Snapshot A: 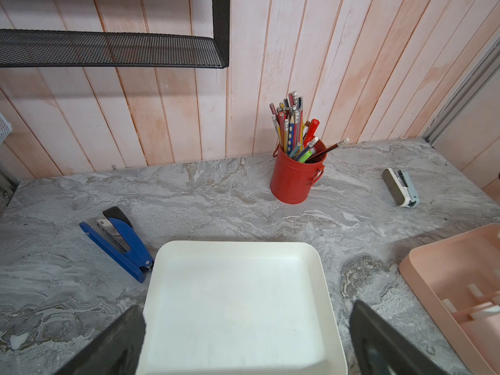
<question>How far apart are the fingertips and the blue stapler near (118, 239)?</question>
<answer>34.1 cm</answer>
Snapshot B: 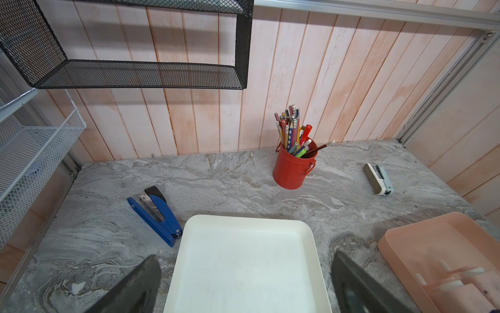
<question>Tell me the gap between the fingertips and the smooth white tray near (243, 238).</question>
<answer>30.7 cm</answer>
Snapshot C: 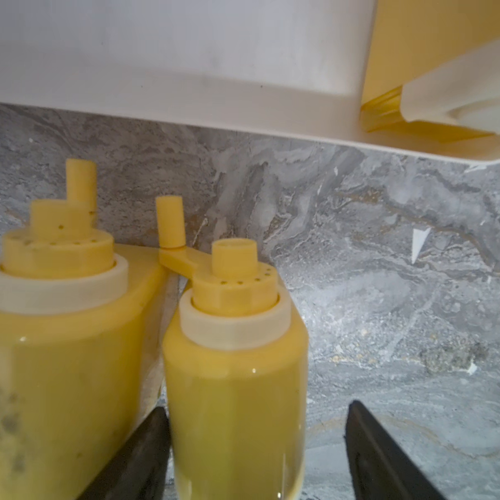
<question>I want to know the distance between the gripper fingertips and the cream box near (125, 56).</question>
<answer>14.6 cm</answer>
